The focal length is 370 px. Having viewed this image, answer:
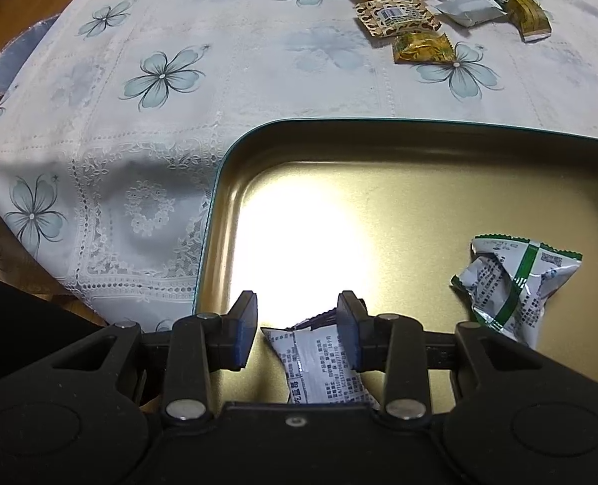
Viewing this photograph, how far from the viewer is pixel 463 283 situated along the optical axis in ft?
0.610

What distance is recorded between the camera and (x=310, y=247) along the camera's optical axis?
8.25 inches

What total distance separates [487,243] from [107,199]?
0.279 m

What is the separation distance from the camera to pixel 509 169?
0.720 feet

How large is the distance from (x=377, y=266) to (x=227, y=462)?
0.534 ft

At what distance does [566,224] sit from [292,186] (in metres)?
0.185

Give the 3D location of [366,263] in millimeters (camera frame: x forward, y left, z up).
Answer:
(204, -37, -12)

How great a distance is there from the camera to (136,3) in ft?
1.170

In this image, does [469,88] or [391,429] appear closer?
[391,429]

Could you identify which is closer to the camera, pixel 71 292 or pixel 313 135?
pixel 313 135

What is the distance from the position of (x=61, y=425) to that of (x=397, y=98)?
0.905 ft

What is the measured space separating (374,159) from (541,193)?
118 millimetres

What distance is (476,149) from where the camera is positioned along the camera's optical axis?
0.217 metres

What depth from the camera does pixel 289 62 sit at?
28.1cm

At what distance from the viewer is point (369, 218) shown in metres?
0.214

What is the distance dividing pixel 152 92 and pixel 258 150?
14.0 cm

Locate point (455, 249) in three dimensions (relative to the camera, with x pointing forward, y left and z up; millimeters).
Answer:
(203, -90, -5)

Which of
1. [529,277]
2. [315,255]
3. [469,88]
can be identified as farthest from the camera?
[469,88]

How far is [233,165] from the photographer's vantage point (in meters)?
0.205

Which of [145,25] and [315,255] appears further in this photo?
[145,25]

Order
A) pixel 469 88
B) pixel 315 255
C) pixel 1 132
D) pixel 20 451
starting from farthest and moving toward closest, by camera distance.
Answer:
1. pixel 1 132
2. pixel 469 88
3. pixel 315 255
4. pixel 20 451

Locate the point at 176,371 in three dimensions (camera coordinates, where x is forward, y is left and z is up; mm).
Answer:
(75, 26, -28)

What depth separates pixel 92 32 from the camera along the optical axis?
344mm
